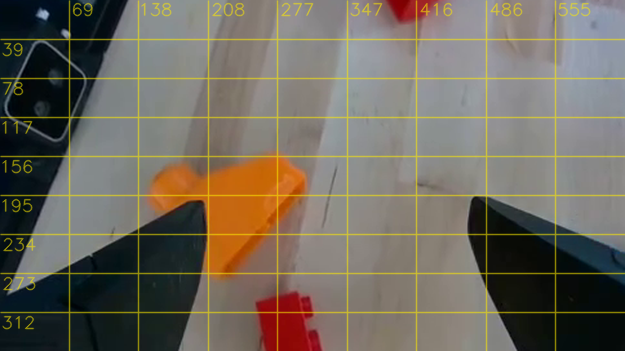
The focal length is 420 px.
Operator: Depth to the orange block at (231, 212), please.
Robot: Close to 19.7 cm.
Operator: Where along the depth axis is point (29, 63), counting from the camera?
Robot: I'd say 19.7 cm.
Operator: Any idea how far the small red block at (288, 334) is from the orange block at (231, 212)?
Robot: Estimated: 6.0 cm.
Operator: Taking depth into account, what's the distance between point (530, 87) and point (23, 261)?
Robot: My estimate is 30.2 cm.
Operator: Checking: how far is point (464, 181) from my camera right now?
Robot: Depth: 23.4 cm.
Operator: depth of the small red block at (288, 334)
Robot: I'd estimate 18.4 cm.
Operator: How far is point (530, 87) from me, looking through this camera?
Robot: Looks like 24.9 cm.
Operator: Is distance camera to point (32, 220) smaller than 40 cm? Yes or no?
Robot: yes
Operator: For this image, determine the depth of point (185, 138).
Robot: Depth: 24.1 cm.
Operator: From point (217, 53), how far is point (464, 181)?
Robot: ~16.4 cm
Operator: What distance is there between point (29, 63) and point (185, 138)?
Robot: Estimated: 8.4 cm.
